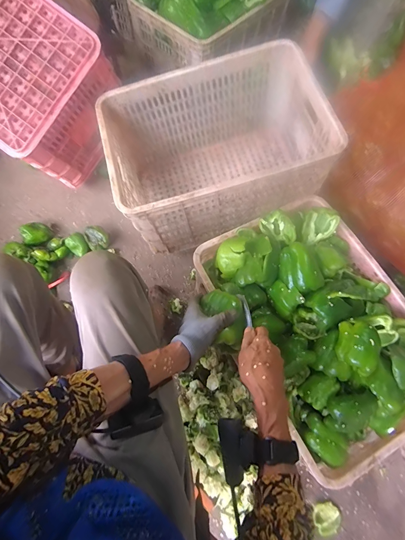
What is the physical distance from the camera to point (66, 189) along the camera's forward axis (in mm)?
1086

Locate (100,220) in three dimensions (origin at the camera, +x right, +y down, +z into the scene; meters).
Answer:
(-0.363, -0.177, 1.052)

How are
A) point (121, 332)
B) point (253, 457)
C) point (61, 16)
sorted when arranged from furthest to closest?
point (61, 16) → point (121, 332) → point (253, 457)

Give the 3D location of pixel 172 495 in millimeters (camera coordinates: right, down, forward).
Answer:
(-39, 292, 382)

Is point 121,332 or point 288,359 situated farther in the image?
point 288,359

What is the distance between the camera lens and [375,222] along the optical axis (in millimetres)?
856

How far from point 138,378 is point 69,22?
848mm

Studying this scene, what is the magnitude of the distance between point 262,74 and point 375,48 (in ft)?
3.11

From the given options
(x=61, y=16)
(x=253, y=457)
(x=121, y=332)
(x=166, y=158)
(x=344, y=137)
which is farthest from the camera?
(x=166, y=158)

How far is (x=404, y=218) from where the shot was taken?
80.0 cm

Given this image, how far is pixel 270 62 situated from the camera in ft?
2.64

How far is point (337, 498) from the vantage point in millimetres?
787

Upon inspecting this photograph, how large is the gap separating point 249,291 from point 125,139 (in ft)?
2.01

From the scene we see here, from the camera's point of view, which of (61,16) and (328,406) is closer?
(328,406)

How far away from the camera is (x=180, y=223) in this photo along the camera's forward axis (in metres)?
0.76

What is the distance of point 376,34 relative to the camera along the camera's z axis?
1341 mm

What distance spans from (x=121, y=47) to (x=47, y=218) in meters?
0.86

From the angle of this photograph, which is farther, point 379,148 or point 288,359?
point 379,148

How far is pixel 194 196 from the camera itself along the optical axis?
645 millimetres

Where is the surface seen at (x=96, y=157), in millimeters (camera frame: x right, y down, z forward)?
(-360, -382, 1001)

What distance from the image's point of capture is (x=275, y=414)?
36.4cm

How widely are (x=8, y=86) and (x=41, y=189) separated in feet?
1.37

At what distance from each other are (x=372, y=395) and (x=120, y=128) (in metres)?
0.91
